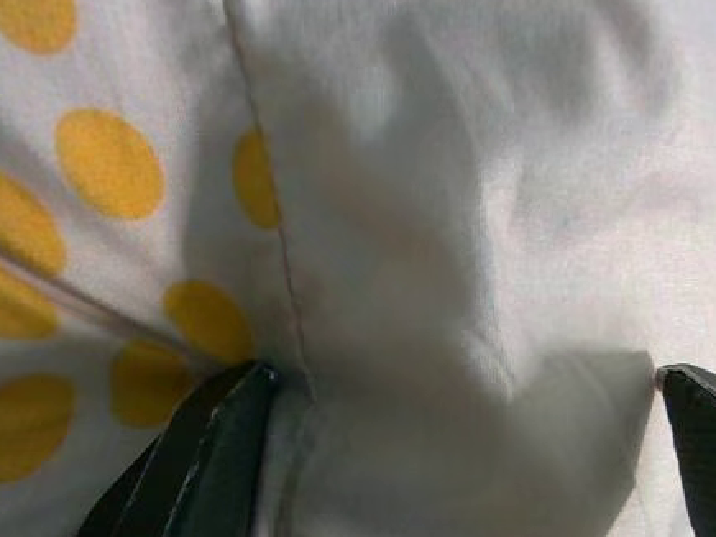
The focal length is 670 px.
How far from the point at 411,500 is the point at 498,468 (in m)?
0.014

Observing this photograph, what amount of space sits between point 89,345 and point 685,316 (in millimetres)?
102

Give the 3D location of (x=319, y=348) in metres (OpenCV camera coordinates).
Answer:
(-0.006, 0.012, 0.098)

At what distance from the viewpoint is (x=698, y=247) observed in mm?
118

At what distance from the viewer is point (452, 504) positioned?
3.89 inches

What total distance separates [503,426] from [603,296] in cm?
2.6

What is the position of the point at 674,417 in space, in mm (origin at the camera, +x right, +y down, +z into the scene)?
(57, 27, 116)

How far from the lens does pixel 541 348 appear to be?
0.320 feet

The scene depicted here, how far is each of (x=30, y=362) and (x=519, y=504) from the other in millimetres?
73

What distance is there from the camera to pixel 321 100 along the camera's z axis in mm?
94

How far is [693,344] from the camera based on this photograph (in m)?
0.125

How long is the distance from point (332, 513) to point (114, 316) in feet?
0.142

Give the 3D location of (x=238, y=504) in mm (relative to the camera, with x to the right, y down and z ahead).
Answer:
(-16, 32, 91)

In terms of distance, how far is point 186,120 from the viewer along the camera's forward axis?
0.298 feet

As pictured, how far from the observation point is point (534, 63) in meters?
0.093

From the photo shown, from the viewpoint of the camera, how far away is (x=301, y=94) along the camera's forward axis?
9.3 cm

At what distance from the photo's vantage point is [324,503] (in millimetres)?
101
